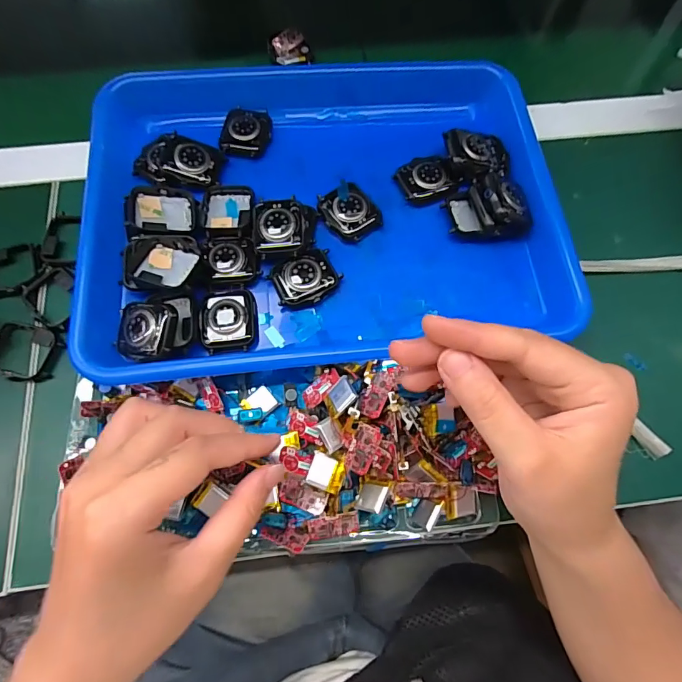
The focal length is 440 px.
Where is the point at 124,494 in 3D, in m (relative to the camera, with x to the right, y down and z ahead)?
(-0.082, 0.058, 0.166)

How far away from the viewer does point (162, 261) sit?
0.289m

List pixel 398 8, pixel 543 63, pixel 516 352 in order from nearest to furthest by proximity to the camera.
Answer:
pixel 516 352
pixel 398 8
pixel 543 63

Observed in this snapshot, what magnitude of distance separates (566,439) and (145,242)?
267 mm

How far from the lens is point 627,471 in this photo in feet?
0.943

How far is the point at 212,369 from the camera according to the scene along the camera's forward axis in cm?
27.8

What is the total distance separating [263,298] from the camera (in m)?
0.308

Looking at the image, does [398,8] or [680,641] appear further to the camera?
[398,8]

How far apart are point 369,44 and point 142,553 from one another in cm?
122.9

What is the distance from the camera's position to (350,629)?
359 millimetres

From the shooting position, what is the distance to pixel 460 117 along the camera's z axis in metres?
0.357

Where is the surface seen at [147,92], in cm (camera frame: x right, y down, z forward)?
(-15.1, -19.3, 33.9)

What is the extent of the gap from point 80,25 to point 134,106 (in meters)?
1.697

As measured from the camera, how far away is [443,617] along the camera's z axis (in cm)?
33.7

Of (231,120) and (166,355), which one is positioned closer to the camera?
(166,355)

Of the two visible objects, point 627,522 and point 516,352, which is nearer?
point 516,352

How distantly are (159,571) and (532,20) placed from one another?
2.066m

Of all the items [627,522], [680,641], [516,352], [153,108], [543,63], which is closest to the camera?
[516,352]

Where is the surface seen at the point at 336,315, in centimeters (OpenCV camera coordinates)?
(-0.3, -1.8, 29.8)

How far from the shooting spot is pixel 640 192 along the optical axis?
1.300 ft

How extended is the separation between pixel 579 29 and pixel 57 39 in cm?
165.6

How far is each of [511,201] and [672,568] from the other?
2.029ft

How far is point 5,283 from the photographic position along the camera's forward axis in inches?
12.53
